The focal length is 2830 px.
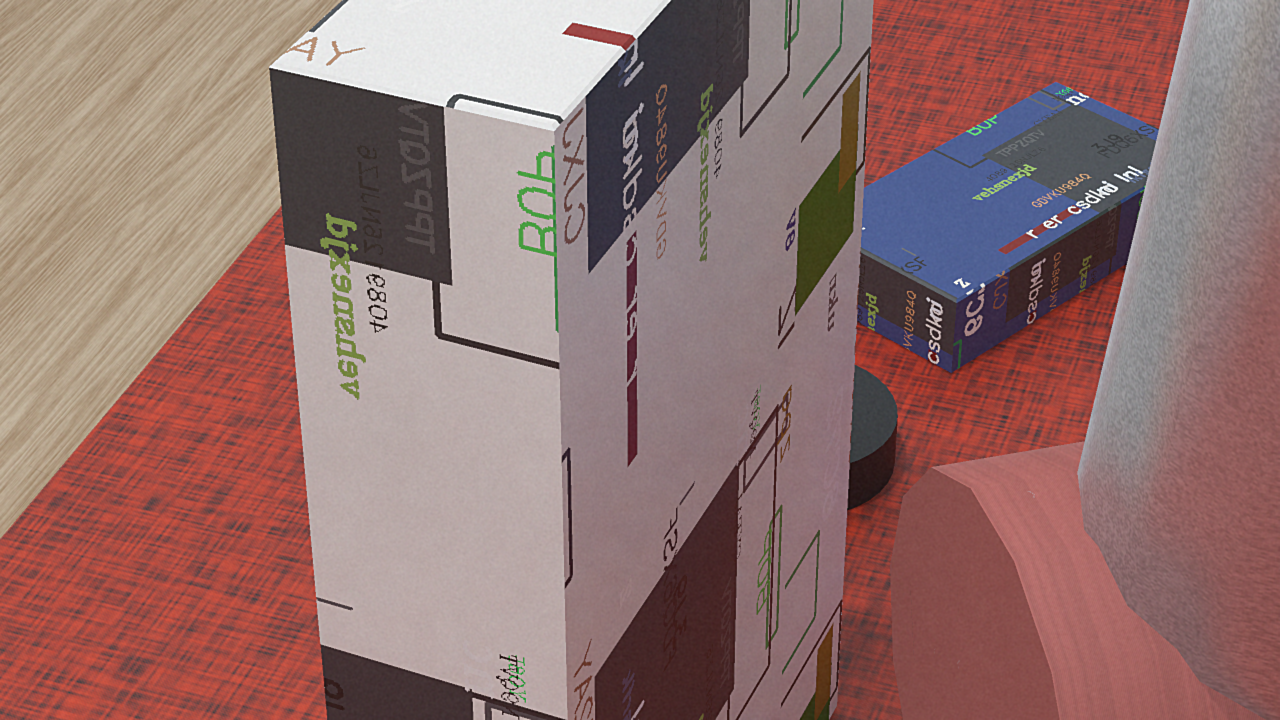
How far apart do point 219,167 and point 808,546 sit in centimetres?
200.3

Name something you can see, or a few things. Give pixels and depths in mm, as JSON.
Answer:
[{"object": "box", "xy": [1001, 224], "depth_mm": 979}]

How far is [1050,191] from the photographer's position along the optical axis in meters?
0.997

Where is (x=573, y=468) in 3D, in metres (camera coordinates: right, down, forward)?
(-0.013, 0.022, 0.569)

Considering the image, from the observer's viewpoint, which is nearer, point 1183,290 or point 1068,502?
point 1183,290

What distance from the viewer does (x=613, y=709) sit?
2.064ft

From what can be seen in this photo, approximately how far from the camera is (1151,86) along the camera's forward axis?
1117 millimetres

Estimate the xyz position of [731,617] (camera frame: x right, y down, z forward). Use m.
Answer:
(0.023, 0.064, 0.699)

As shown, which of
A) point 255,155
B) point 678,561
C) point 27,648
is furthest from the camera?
point 255,155

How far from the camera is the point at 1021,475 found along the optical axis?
53.7 cm

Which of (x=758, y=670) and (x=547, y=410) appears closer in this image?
(x=547, y=410)

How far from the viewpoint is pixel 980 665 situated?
0.542 m

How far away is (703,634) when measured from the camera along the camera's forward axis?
680mm

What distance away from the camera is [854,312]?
29.15 inches

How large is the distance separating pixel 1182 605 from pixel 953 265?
0.464 m

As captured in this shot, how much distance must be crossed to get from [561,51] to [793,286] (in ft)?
0.517

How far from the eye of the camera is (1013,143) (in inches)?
40.29

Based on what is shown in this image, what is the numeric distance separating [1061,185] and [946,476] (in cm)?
47.2
